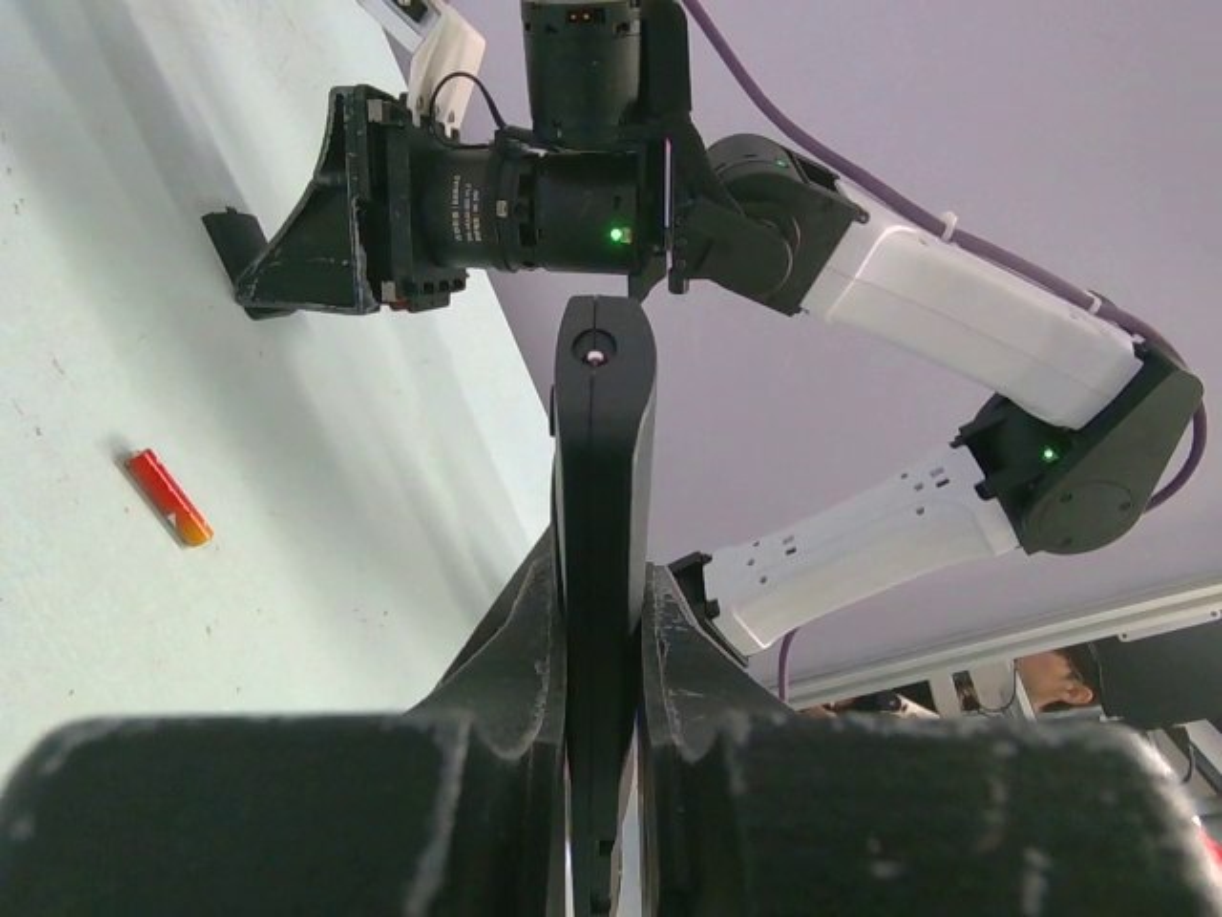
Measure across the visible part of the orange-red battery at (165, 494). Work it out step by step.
Physical size ≈ 4.2 cm
Opposite edges: (135, 455), (202, 543)
Size in the image = √((202 - 135)² + (543 - 455)²) = 111 px
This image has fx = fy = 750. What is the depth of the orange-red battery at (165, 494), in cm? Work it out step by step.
Distance from the camera = focal length × physical size / size in the image = 750 × 4.2 / 111 = 28.4 cm
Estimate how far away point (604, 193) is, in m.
0.332
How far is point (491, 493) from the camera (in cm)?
59.2
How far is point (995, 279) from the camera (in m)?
0.363
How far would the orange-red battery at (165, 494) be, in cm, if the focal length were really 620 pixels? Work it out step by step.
Distance from the camera = focal length × physical size / size in the image = 620 × 4.2 / 111 = 23.5 cm
